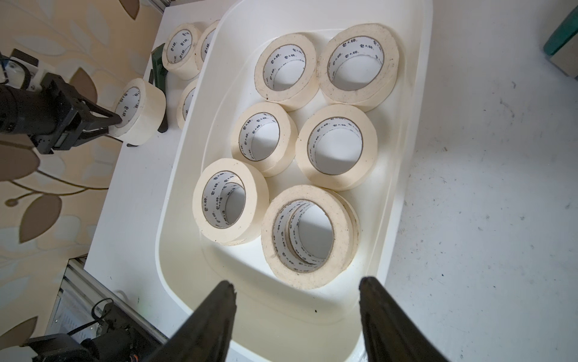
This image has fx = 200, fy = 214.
The gripper's remaining advance to be level with the shallow white plastic tub located at <292, 325> is 11 cm.
The in-plane displacement between the gripper axis and the cream masking-tape roll located at <366, 39> amounts to 10 cm right and 12 cm up.
In the wrist camera image, the vertical offset of the shallow white plastic tub located at <292, 325> from the gripper's pointing line is 22 cm down.
To be level with the cream masking-tape roll located at <366, 39>, the gripper must still advance 29 cm.
